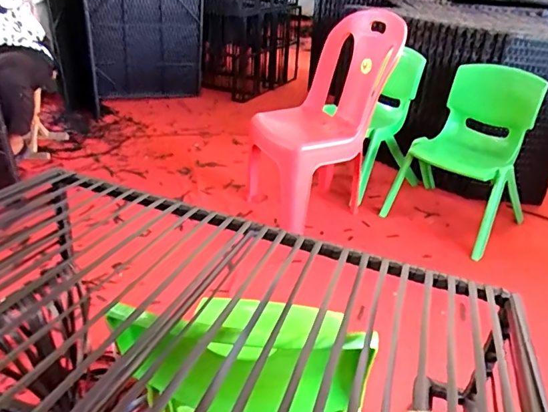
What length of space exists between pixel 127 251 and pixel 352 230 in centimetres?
84.3

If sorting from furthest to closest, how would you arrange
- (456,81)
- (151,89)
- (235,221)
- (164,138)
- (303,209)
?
(151,89) → (164,138) → (456,81) → (303,209) → (235,221)

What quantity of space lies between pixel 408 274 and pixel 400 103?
1.279 m

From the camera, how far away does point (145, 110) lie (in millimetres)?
2533

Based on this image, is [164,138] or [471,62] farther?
[164,138]

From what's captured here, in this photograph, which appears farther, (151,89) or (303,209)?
(151,89)

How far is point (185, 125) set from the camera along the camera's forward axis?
225.1 cm

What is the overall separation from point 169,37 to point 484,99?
1.756 meters

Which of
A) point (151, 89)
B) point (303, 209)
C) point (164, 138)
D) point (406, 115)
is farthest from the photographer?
point (151, 89)

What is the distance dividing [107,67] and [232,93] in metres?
0.681

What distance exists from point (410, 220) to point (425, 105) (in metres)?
0.483

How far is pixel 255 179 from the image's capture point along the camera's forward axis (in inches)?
66.38

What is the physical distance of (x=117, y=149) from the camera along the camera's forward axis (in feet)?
6.611

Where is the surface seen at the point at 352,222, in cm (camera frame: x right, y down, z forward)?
(27.2, 5.8, 158.2)

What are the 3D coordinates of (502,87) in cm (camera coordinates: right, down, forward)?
(74.1, -38.5, 145.7)

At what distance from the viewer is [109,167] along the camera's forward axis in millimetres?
1884

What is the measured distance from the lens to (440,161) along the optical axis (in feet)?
4.783

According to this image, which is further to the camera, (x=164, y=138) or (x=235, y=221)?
(x=164, y=138)

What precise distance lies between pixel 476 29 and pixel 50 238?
1458 millimetres

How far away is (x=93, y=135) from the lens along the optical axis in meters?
2.182

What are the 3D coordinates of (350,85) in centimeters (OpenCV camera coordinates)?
(26.0, -41.3, 155.1)

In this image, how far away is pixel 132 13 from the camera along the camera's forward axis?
2372 mm

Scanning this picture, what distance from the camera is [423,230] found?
5.068ft
